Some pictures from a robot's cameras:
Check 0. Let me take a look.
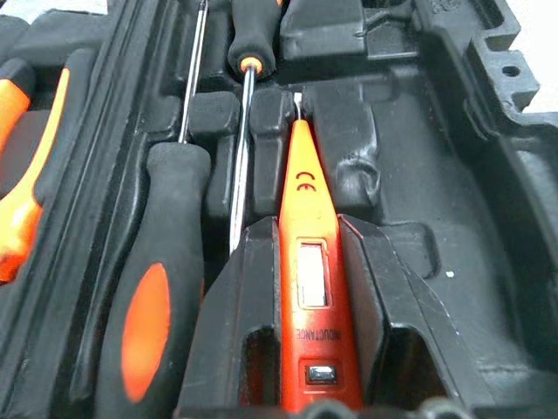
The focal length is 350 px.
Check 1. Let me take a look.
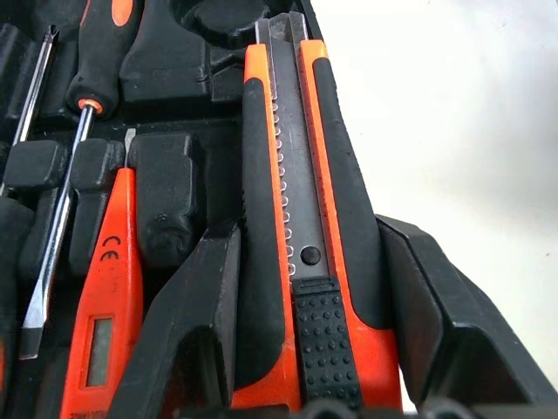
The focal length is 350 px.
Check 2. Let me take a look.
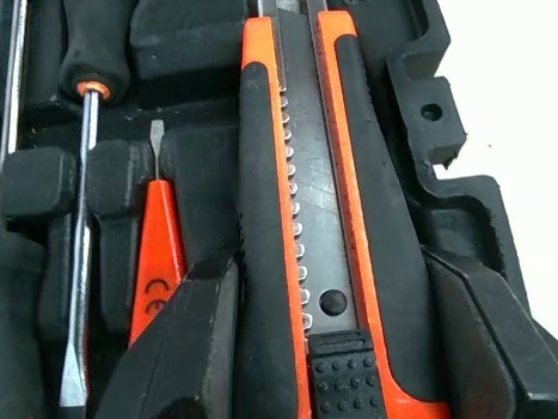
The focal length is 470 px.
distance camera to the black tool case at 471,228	10.0 cm.
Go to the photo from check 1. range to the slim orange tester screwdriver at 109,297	9.0 cm.
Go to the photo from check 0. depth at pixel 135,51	13.1 cm.
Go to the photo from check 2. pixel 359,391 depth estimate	7.9 cm.
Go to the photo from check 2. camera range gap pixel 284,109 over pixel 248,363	3.8 cm.
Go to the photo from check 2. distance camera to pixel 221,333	7.7 cm.
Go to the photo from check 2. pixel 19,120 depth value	13.4 cm.
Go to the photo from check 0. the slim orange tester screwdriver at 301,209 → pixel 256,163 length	2.7 cm.
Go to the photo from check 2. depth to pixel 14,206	11.4 cm.
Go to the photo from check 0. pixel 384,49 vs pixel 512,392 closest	Pixel 512,392.
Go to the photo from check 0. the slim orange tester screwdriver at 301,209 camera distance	9.2 cm.
